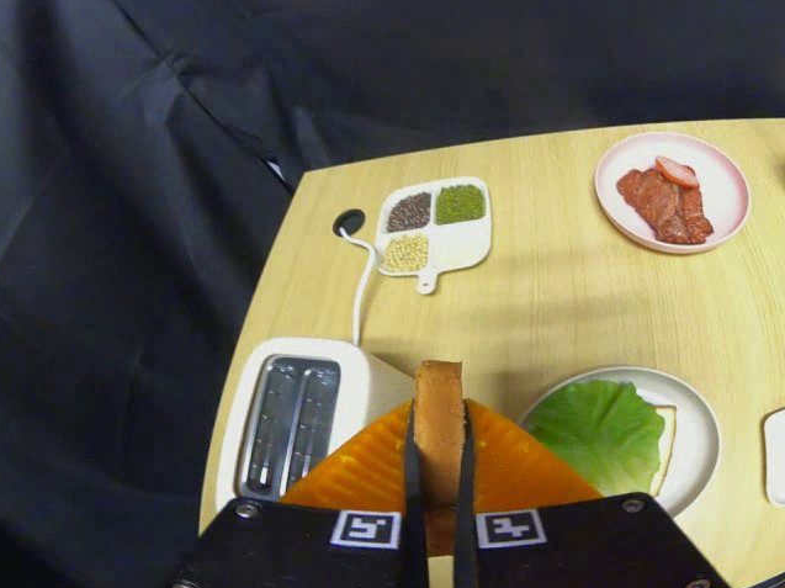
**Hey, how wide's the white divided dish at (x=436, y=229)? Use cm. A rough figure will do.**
About 16 centimeters across.

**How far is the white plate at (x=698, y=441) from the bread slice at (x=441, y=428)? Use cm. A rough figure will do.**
I get 31 centimeters.

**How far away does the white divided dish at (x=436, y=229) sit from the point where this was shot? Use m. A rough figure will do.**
Approximately 0.54 meters.

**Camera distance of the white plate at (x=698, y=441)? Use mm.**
It's 264 millimeters away.

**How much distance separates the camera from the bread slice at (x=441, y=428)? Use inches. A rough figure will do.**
Maybe 4 inches.

